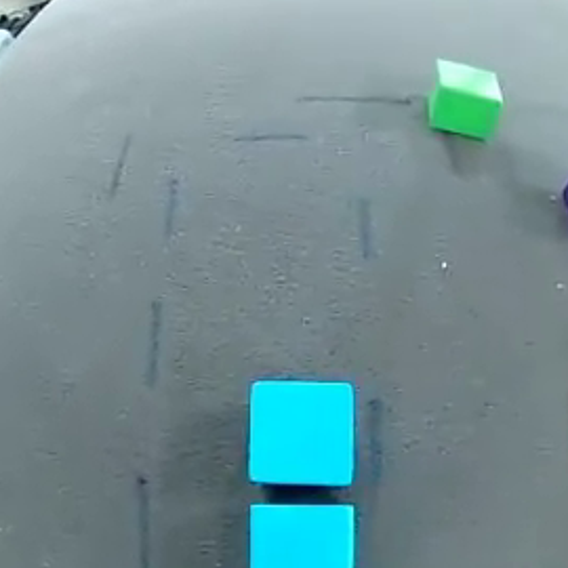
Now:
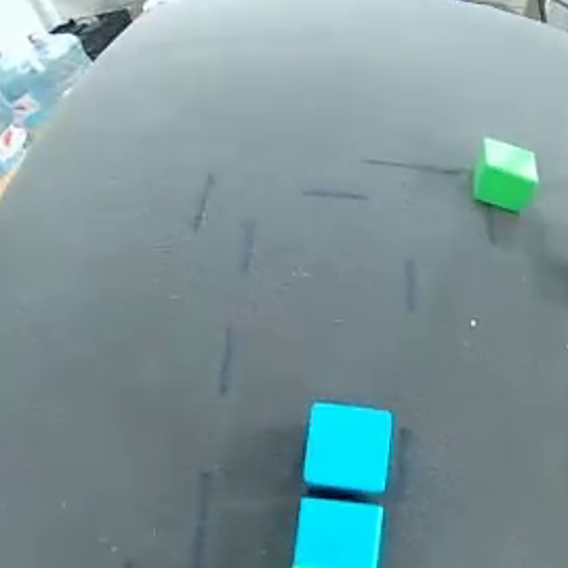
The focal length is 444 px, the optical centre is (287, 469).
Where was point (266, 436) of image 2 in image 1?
[207, 427]
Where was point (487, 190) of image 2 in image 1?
[445, 115]
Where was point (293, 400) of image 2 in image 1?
[235, 380]
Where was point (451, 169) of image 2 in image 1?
[401, 98]
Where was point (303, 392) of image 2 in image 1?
[247, 368]
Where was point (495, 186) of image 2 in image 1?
[454, 109]
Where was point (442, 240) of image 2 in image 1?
[399, 176]
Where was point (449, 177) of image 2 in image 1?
[399, 107]
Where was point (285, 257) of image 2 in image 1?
[214, 213]
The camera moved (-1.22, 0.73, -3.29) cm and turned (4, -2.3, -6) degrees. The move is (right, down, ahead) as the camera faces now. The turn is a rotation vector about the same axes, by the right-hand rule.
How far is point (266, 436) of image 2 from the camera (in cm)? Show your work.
Match in image 1: (207, 427)
Lens distortion: small
Corrected for the turn = (207, 427) rotated by (-4, 2.3, 6) degrees = (229, 451)
Shift in x = 229 - 266 = -37 px
Pixels from centre = 229 - 287 = -58 px
Depth = (focal length × move right - pixels from centre × move ahead) / shift = (444 × (-1.22) - (-58) × (-3.29)) / (-37) = (-541.68 - 190.82) / (-37) = -732.5 / (-37) = 19.8 cm
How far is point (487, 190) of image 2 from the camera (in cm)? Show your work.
Match in image 1: (445, 115)
Lens distortion: too large to triangulate
Depth by eye ≈ 19.3 cm
